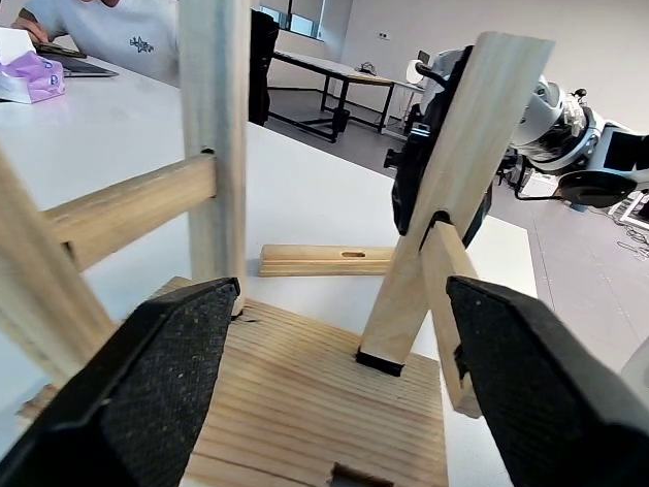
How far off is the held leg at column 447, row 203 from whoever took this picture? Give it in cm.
19.2 centimeters
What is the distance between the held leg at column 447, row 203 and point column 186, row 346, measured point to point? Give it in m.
0.170 meters
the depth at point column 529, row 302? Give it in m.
0.067 meters
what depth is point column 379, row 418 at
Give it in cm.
19.9 centimeters
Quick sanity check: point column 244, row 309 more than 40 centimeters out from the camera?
no
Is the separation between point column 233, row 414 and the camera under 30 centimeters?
yes
